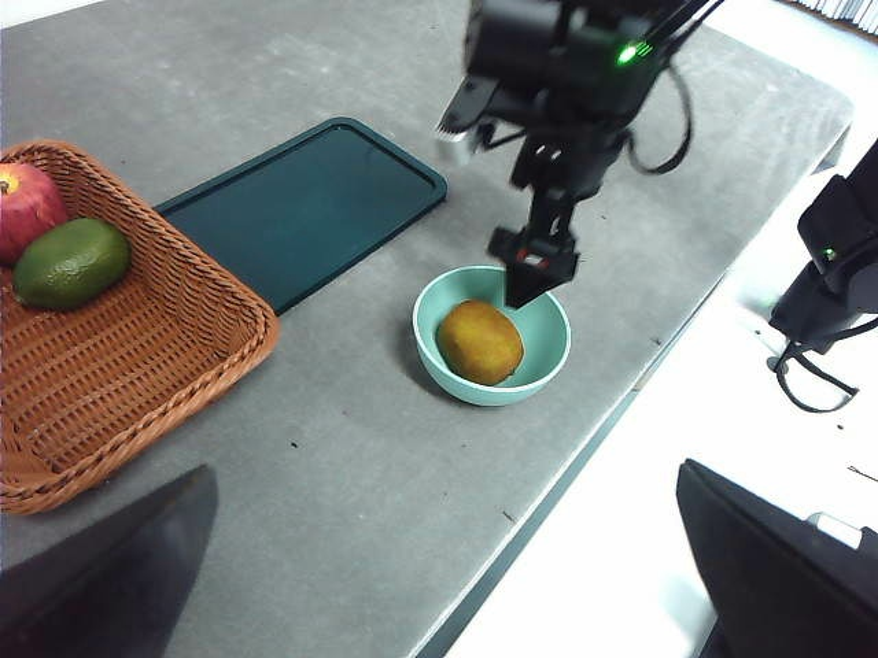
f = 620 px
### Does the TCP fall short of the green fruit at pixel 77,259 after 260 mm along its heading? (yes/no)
yes

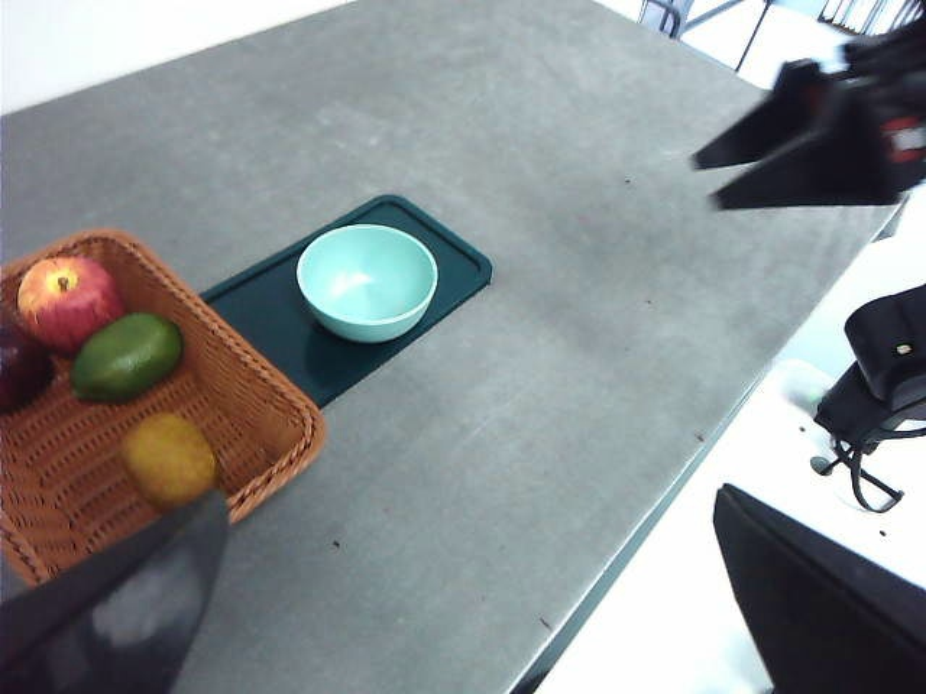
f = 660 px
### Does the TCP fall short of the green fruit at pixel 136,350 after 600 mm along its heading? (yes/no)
no

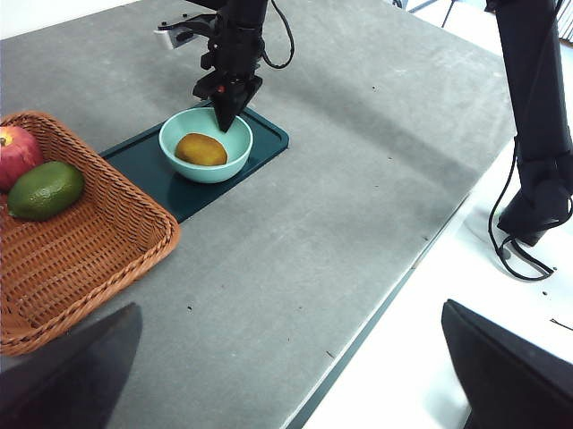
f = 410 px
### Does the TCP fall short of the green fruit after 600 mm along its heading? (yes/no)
no

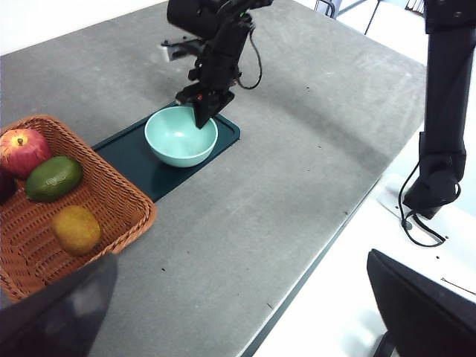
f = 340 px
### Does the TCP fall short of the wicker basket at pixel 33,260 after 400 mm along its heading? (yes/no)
no

